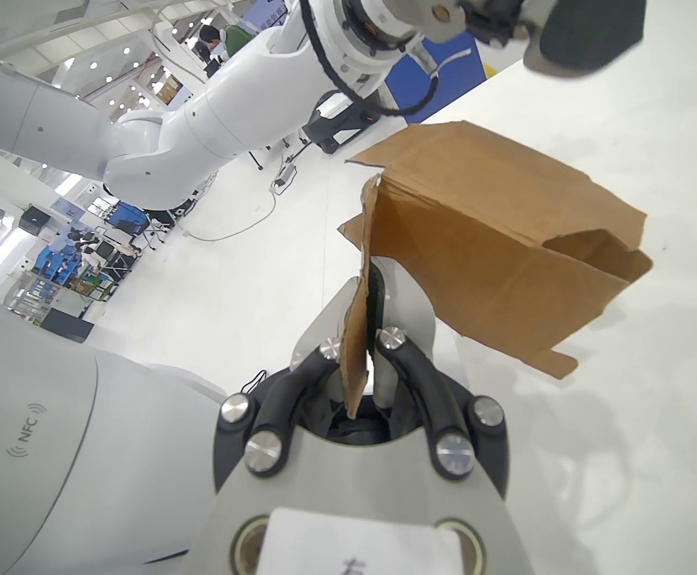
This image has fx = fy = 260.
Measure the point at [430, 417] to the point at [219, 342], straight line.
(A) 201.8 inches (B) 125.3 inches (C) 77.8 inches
C
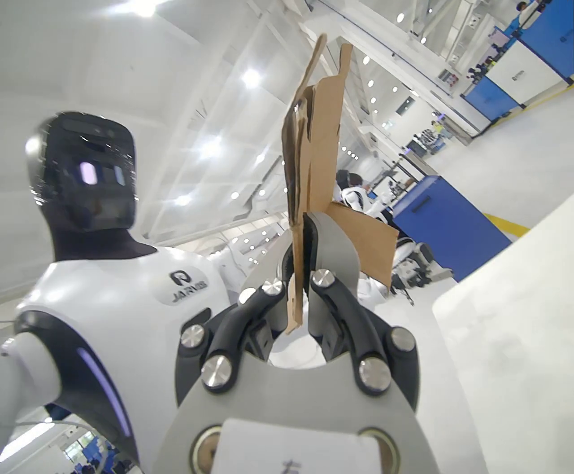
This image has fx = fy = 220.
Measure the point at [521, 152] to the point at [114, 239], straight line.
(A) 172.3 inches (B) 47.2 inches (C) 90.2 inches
A
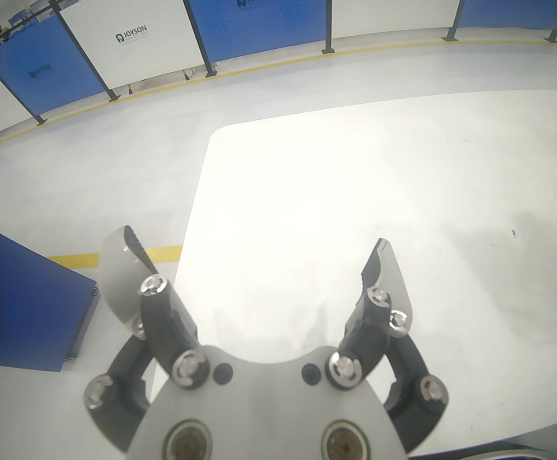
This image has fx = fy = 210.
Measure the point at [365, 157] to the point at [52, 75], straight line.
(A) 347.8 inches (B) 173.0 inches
B
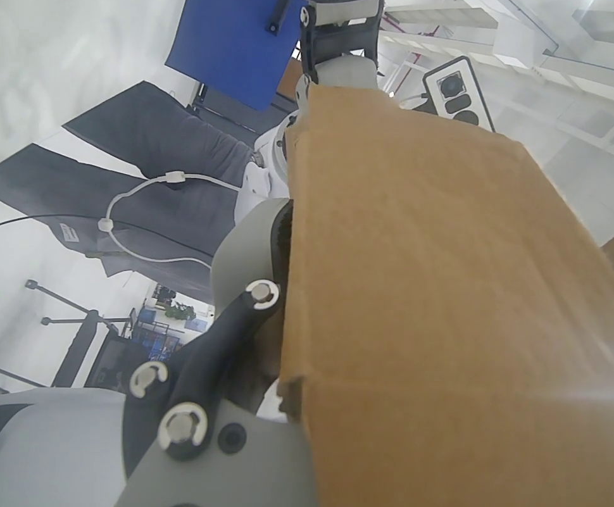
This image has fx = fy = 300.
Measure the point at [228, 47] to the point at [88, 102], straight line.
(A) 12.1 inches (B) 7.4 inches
A
